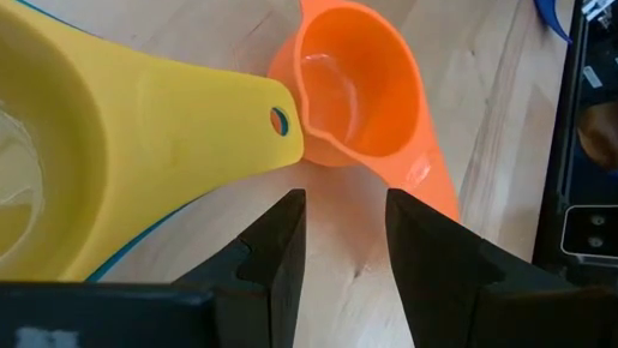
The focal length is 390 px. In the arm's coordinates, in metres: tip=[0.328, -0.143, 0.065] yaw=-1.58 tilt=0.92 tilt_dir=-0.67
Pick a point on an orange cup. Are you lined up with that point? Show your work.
Orange cup: at (359, 96)
Spot straight below the gripper: (232, 224)
Error right in the image ≈ 0.060 m
Error up in the image ≈ 0.068 m
Image right, in the arm's axes = (cos(yaw), sin(yaw)) = (cos(-1.58), sin(-1.58)) = (-0.009, -1.000)
Image up, in the arm's axes = (-sin(yaw), cos(yaw)) = (1.000, -0.009)
Move = error right × image right + error up × image up = 0.060 × (-0.009, -1.000) + 0.068 × (1.000, -0.009) = (0.067, -0.061) m
Target = tip + move = (0.328, -0.143) + (0.067, -0.061) = (0.395, -0.204) m
Length of the move = √(0.067² + (-0.061)²) = 0.091 m
Lined up (within 0.02 m)? 0.091 ≥ 0.02, so no
